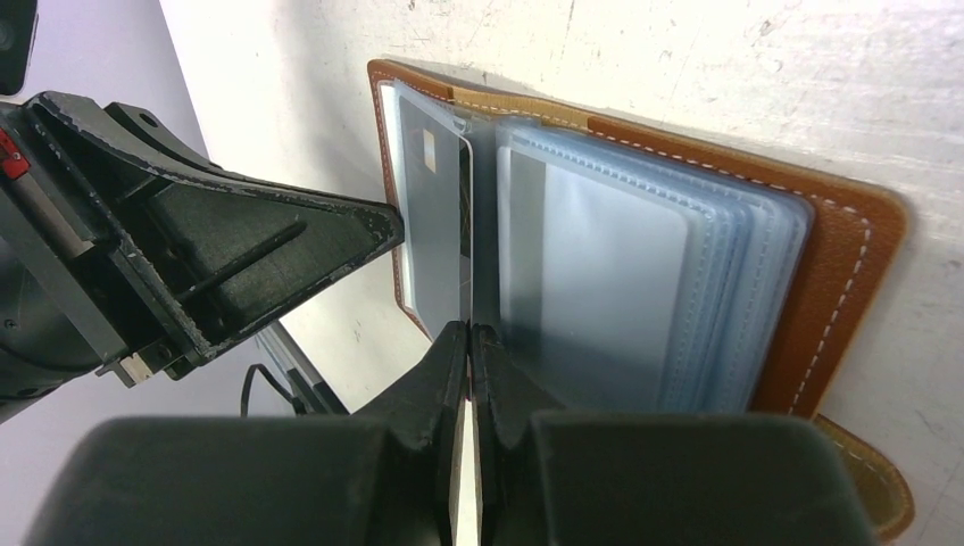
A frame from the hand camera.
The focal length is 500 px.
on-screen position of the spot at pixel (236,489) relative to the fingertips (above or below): Below
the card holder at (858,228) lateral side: Right
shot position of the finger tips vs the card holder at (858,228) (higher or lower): Lower
